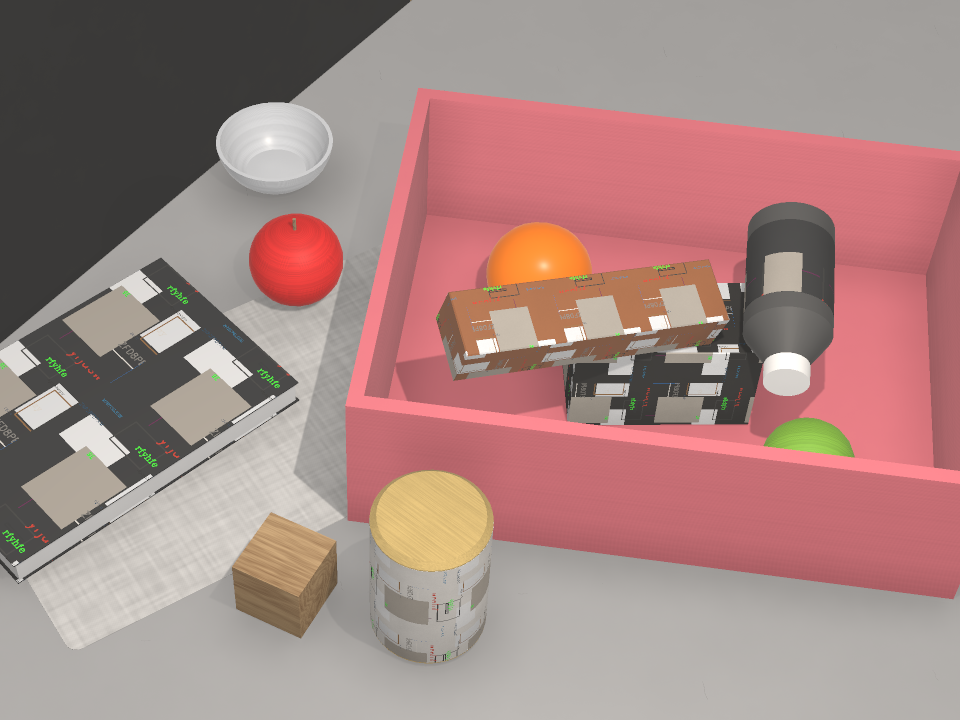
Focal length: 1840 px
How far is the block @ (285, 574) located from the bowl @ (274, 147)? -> 43.4 centimetres
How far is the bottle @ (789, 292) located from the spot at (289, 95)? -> 97.4 centimetres
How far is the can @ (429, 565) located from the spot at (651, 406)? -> 26.0 centimetres
